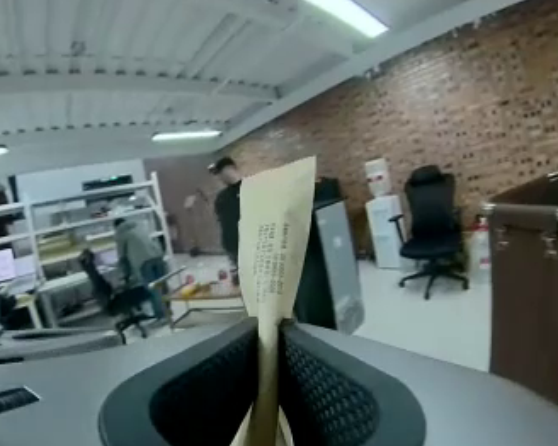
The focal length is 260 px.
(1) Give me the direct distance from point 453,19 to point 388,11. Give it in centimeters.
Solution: 92.5cm
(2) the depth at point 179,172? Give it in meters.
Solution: 6.571m
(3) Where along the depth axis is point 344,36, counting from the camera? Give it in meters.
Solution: 3.496m
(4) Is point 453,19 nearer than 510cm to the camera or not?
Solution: yes
